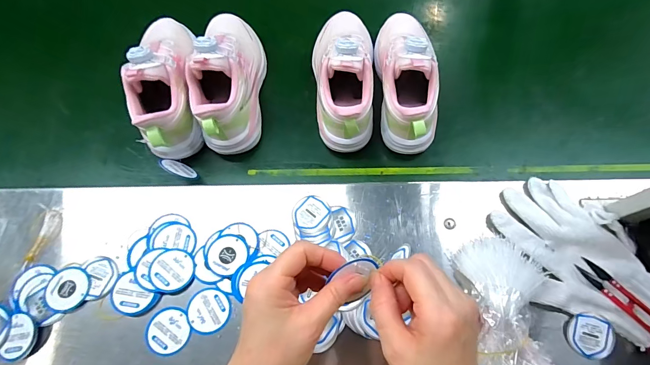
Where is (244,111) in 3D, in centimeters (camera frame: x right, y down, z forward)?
(-10.2, -9.2, 46.2)

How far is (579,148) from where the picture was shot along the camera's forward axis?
46.7cm

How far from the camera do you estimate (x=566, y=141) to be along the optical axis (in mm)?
470

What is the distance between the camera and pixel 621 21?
585mm

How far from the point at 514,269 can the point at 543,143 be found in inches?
8.76

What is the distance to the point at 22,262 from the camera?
1.432 feet

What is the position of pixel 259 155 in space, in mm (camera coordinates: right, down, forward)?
(-92, -39, 507)

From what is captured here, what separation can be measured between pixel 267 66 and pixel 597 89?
515 mm

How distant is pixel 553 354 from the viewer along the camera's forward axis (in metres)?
0.37

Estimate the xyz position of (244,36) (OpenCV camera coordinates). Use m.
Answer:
(-0.112, -0.208, 0.509)

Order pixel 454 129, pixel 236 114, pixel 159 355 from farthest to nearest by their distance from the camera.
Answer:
pixel 454 129
pixel 236 114
pixel 159 355

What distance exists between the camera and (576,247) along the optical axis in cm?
38.3

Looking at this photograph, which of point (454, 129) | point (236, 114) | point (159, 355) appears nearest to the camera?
point (159, 355)

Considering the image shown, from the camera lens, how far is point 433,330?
213 millimetres

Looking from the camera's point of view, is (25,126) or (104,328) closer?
(104,328)

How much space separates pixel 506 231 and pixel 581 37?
40.4cm

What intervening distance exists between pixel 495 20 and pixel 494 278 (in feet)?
1.48

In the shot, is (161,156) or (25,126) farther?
(25,126)

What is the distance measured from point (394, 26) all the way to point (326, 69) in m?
0.15

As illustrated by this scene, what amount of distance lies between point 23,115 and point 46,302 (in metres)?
0.30

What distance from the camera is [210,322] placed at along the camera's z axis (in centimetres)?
39.9

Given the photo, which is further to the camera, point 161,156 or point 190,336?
point 161,156

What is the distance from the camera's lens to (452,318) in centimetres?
21.2
